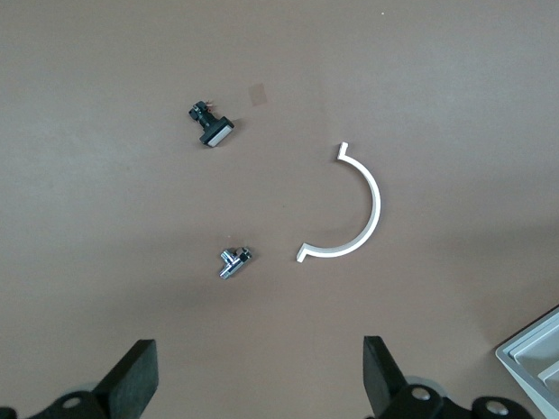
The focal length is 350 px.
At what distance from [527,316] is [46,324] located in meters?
0.808

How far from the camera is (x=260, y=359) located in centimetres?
58.9

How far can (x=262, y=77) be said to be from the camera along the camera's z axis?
0.525m

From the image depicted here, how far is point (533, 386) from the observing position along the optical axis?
47.4cm

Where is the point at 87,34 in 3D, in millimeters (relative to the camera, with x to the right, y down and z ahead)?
(-290, -264, 530)

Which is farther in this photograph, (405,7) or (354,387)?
(354,387)

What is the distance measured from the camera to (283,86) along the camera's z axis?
20.67 inches

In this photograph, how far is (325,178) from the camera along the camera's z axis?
21.29 inches

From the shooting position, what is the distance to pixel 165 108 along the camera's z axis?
1.768 ft

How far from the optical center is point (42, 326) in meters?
0.602

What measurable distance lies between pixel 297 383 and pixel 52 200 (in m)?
0.509

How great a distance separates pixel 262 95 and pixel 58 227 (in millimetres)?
398

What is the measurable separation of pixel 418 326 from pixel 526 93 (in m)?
0.393

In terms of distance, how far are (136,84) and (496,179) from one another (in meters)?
0.569

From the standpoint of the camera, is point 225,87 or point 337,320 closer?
point 225,87

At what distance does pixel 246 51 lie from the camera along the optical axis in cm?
52.1

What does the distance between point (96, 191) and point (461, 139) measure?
57.4 cm

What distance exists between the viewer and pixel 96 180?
22.08 inches

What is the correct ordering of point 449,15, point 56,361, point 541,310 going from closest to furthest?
point 449,15 → point 541,310 → point 56,361

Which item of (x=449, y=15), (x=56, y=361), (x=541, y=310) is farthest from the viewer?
(x=56, y=361)

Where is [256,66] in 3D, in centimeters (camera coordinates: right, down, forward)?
(-3.4, -21.4, 52.3)

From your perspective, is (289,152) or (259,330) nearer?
(289,152)

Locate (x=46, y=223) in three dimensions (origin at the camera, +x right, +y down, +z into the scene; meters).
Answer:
(-0.383, 0.024, 0.575)
